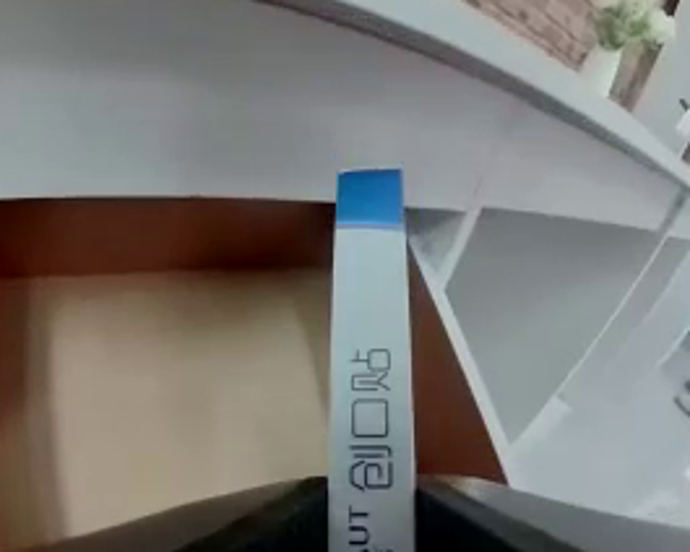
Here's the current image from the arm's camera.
Operator: Relative to the camera, is the slim box @ 365,373 farther off than the surface at 592,483? Answer yes or no.
Robot: No.
Operator: Along the optical axis, what's the offset from the surface at 324,290 to the surface at 631,446 in mm? Answer in a sentence.
Robot: The surface at 631,446 is more remote from the camera than the surface at 324,290 by 700 millimeters.
Operator: I'm trying to figure out if the surface at 230,451 or the surface at 87,92 is closer to the camera. Which? Answer in a sentence.
Robot: Of the surface at 87,92 and the surface at 230,451, the one nearer the lens is the surface at 87,92.
Operator: Which is more close to camera, the surface at 558,74 or the surface at 55,433? Answer in a sentence.
Robot: Depth-wise, of the surface at 558,74 and the surface at 55,433, the nearer is the surface at 558,74.
Operator: Calculate the distance from the surface at 631,446 to the slim box @ 365,373. In mm, please. Answer in a sentence.
Robot: A straight line from the surface at 631,446 to the slim box @ 365,373 would be 1423 millimeters long.
